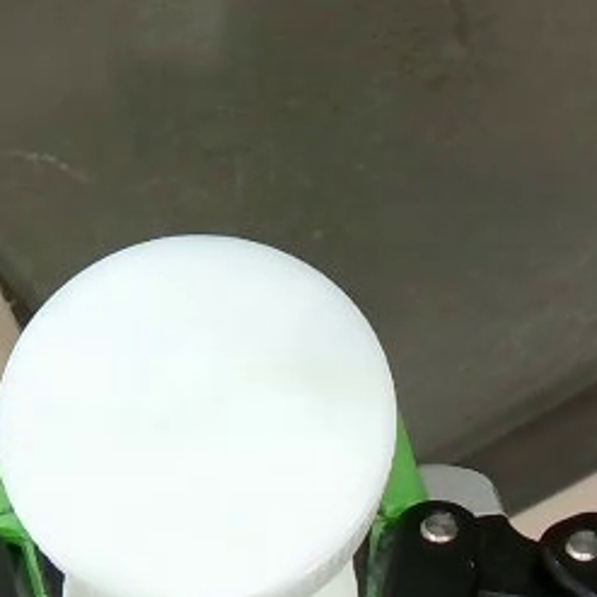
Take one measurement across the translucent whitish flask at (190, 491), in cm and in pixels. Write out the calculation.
Real size ≈ 4.6 cm
Endpoints: (8, 491), (383, 491)
Apparent size = 383 − 8 = 375 px
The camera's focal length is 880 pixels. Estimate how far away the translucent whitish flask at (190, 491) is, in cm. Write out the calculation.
Depth = focal length × real size / apparent size = 880 × 4.6 / 375 = 10.8 cm
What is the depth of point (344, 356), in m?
0.108
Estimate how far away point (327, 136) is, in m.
0.277
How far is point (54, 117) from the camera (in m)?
0.298
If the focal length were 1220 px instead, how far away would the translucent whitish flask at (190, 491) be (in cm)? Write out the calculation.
Depth = focal length × real size / apparent size = 1220 × 4.6 / 375 = 15.0 cm
